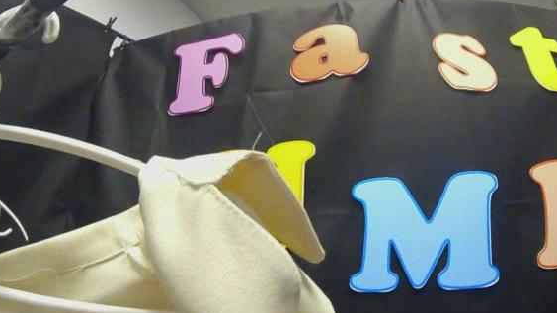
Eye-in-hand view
(1) I'd like the distance from the camera to the point at (369, 79).
A: 79.5 centimetres
B: 158.3 centimetres
C: 315.5 centimetres
D: 628.5 centimetres
Solution: A
(2) What's the distance to the point at (326, 209) from the camera position?
A: 31.6 centimetres
B: 69.5 centimetres
Solution: B
(3) Which is nearer to us in this shot, the point at (323, 43) or the point at (471, 226)?
A: the point at (471, 226)
B: the point at (323, 43)
Solution: A
(4) Estimate the distance from the camera to the point at (187, 87).
A: 193.7 centimetres
B: 95.5 centimetres
Solution: B
(5) Could you estimate how far the point at (143, 73) is from the camera?
A: 65.3 centimetres
B: 104.6 centimetres
Solution: B
(6) What's the distance to the point at (438, 147) from the camera position?
A: 68.0 centimetres
B: 118.7 centimetres
Solution: A
(7) Next, the distance between the point at (438, 147) and the point at (369, 79).
A: 16.5 centimetres
B: 26.9 centimetres
Solution: B
